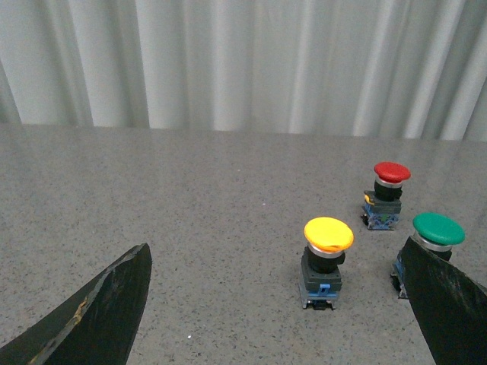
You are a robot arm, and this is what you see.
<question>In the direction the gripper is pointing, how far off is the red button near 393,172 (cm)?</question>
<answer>That'd be 21.9 centimeters.</answer>
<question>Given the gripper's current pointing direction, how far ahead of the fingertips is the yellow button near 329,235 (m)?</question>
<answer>Still 0.108 meters.</answer>
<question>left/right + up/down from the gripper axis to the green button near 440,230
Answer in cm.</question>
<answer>To line the gripper up with the green button near 440,230 in its own frame, it should move 15.3 centimeters to the right and 8.5 centimeters down.</answer>
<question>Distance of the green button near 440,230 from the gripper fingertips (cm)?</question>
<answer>My estimate: 21.1 centimeters.</answer>
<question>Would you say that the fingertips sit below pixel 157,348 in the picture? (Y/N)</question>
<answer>N.</answer>
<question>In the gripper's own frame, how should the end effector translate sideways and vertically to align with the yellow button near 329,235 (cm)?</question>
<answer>The alignment correction needed for the yellow button near 329,235 in the end effector's frame is 5.8 centimeters to the right and 8.1 centimeters down.</answer>
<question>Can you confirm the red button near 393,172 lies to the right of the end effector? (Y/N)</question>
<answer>Y</answer>
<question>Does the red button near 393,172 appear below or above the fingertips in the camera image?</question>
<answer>The red button near 393,172 appears above the fingertips in the camera image.</answer>
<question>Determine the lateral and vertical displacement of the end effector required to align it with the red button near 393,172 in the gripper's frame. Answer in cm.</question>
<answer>Aligning the claw with the red button near 393,172 in the gripper's frame takes 15.7 centimeters to the right and 8.4 centimeters down.</answer>
